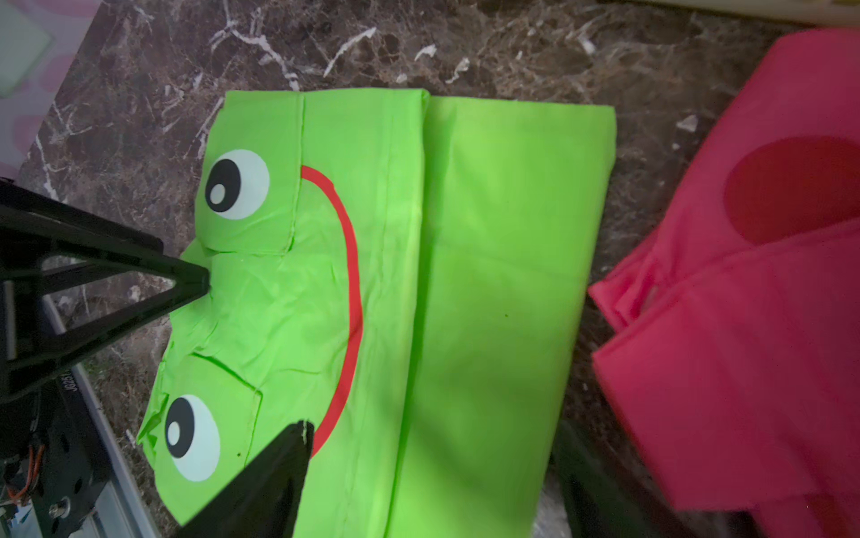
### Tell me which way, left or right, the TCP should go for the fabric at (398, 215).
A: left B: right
A

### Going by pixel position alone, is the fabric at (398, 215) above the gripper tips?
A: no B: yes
B

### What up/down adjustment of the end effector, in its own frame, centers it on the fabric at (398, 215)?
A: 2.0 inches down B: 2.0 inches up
B

